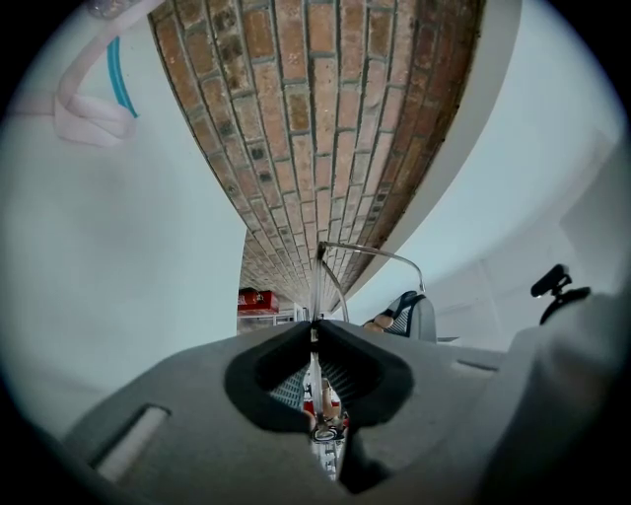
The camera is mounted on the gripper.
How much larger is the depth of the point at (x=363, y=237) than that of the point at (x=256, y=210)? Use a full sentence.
With the point at (x=256, y=210) set to zero depth, the point at (x=363, y=237) sits at 0.287 m.
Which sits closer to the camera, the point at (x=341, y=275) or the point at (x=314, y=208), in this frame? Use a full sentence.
In this photo, of the point at (x=341, y=275) and the point at (x=314, y=208), the one closer to the camera is the point at (x=314, y=208).
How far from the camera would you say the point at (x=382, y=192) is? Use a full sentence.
Seen from the camera, the point at (x=382, y=192) lies at a depth of 0.524 m.
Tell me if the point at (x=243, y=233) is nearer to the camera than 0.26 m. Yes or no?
no
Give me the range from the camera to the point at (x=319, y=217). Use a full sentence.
Looking through the camera, the point at (x=319, y=217) is about 0.618 m away.
